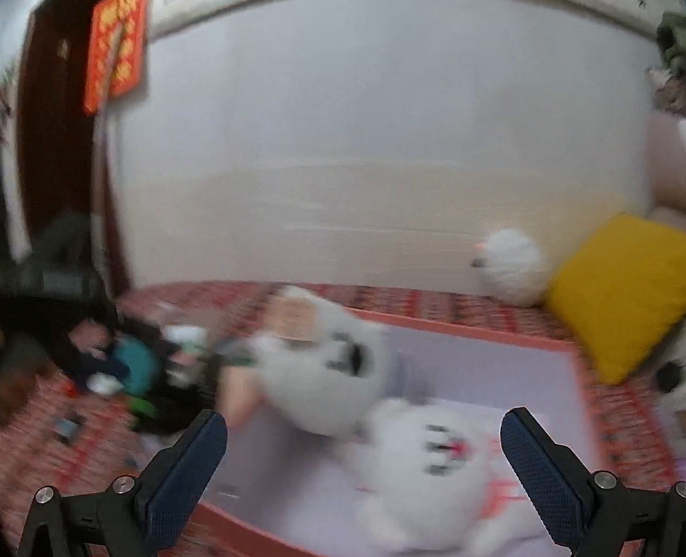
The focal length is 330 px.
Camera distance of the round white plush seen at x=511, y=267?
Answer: 71.5 centimeters
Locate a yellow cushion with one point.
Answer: x=636, y=288
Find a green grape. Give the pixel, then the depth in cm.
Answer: I can't spot any green grape.
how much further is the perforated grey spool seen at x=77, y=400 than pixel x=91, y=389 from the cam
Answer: This image doesn't seem to have a perforated grey spool in it.
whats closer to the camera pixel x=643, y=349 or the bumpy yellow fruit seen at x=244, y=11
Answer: I don't see a bumpy yellow fruit.
